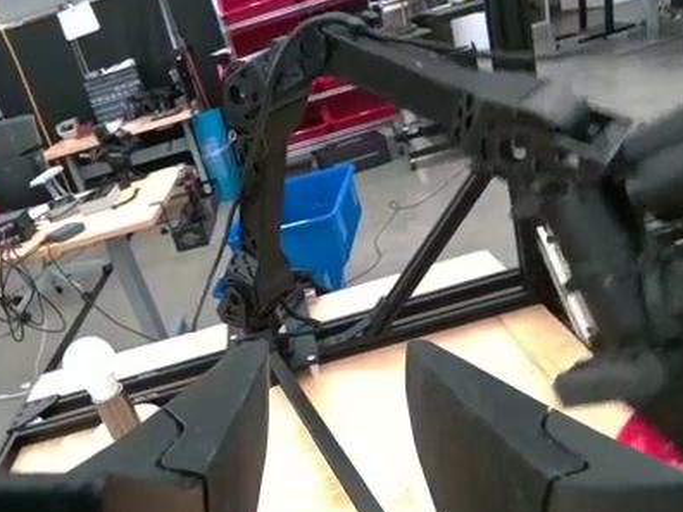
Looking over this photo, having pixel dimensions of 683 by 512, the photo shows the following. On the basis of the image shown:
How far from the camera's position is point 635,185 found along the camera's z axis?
35.9cm

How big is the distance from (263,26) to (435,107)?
3.958 m

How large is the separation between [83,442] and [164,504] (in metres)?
0.752

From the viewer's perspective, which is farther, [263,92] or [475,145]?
[263,92]

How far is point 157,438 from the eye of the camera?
0.065 m

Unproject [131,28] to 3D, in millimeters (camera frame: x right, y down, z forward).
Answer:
(-1628, -1764, 4220)

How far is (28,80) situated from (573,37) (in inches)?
195.36

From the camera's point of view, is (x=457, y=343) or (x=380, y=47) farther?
(x=457, y=343)

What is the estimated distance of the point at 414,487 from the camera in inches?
20.82

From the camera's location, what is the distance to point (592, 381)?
1.125ft

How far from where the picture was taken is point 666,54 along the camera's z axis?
187.64 inches

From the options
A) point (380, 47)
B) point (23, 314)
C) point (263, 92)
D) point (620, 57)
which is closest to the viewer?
point (380, 47)

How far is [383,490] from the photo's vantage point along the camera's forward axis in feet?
1.744

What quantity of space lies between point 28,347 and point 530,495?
3.348m

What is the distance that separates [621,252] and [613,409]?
260 mm

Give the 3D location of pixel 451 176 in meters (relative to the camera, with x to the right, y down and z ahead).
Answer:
(0.685, -0.503, 3.651)

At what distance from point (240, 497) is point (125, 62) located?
15.540 feet

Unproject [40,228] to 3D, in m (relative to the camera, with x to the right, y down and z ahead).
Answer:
(-1.134, -0.105, 2.001)

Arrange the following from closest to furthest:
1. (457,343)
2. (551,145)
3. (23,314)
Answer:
(551,145) < (457,343) < (23,314)

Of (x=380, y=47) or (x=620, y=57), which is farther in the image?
(x=620, y=57)

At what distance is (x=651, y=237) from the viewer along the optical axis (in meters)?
0.369

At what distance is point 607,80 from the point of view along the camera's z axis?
448.1 cm

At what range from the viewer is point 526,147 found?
1.250 ft
